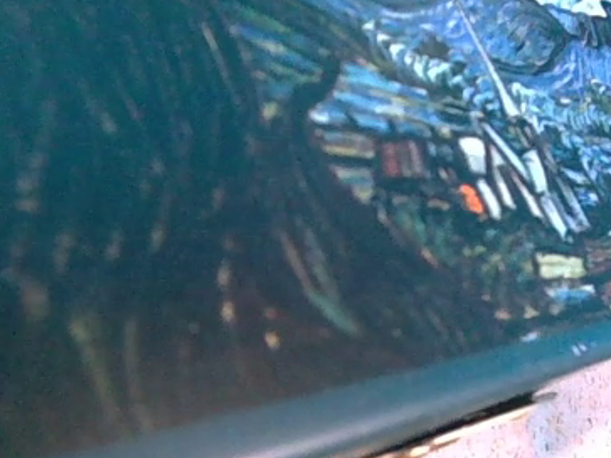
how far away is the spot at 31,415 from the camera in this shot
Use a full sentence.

The distance between the lens and the spot at 31,415 is 3.2cm.

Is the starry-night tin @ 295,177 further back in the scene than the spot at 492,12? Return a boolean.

false

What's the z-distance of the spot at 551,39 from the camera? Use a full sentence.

The spot at 551,39 has a depth from the camera of 8.8cm.

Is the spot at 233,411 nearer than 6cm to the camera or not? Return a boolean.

true

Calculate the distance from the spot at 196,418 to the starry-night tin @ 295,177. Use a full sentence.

Taking depth into account, the spot at 196,418 and the starry-night tin @ 295,177 are 2.0cm apart.

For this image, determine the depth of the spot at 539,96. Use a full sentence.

Along the camera's viewing axis, the spot at 539,96 is 7.9cm out.

